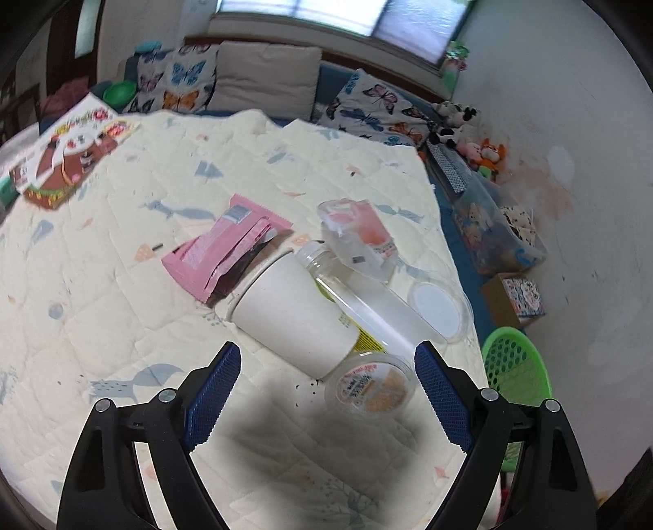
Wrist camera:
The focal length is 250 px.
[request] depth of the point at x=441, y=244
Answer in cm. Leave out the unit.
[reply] 36.9
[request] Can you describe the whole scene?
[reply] A two-fingered gripper reaches over a bed covered with a pale, quilted cover, where a crumpled pouch, a paper cup and some clear plastic containers lie in a cluster. Patterned cushions line the far side of the bed beneath a window. Along the wall on the right are soft toys, a keyboard, a storage tub, a small cardboard box and a basket.
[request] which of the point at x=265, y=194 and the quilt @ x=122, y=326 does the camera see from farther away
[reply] point at x=265, y=194
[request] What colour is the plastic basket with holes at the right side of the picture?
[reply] The basket is bright green.
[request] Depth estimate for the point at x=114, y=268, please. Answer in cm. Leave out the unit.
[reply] 19.0
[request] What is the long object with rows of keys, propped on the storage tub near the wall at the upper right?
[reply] It is a computer keyboard.
